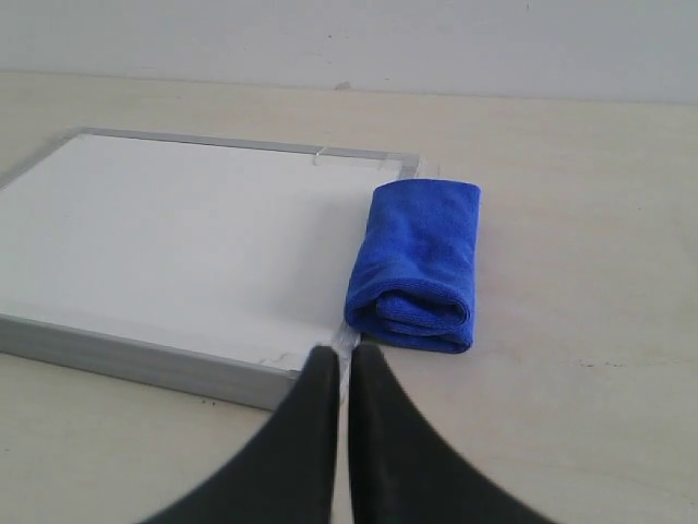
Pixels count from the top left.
What's the distance from my viewpoint to the surface at (58, 321)? Answer in mm.

374 mm

Along the viewing direction, how far away is the cloth at (420, 262)? Answer in mm.

364 mm

The surface at (36, 118): how much farther than the surface at (127, 171)? Answer in mm.

128 mm

How far away from the viewer does the surface at (334, 24) sit? Answer in mm.

642 mm

